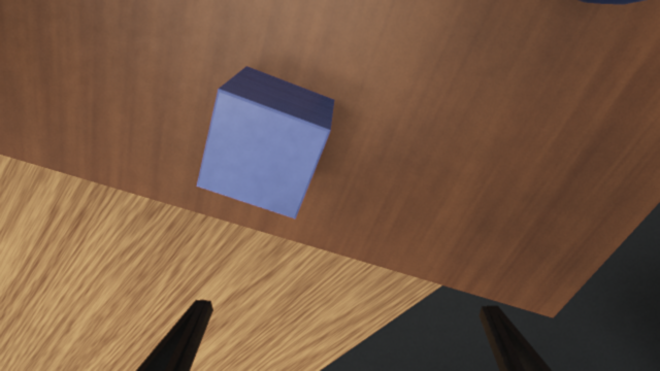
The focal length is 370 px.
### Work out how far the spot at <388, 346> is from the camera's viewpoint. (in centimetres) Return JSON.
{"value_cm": 154.0}

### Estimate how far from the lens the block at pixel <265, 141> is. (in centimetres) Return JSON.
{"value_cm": 12.9}

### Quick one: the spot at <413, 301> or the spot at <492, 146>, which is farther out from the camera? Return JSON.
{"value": "spot at <413, 301>"}

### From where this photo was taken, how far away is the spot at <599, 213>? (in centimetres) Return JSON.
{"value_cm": 18.2}

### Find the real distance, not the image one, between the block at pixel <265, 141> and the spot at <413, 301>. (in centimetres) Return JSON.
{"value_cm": 14.1}

